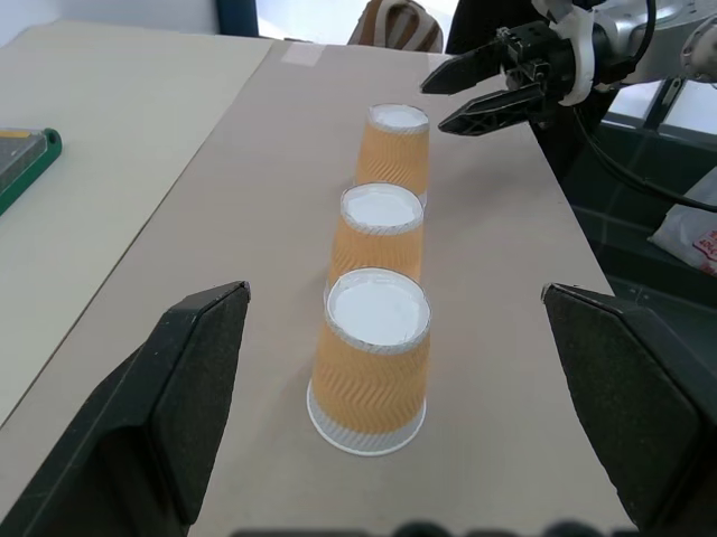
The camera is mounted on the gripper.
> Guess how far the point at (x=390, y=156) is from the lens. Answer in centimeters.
36.6cm
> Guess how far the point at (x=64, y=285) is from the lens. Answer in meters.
0.315m
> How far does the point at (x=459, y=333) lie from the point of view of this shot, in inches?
12.0in
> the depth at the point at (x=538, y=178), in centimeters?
47.3cm
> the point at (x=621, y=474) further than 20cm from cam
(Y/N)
N
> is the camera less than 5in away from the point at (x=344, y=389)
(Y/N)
N
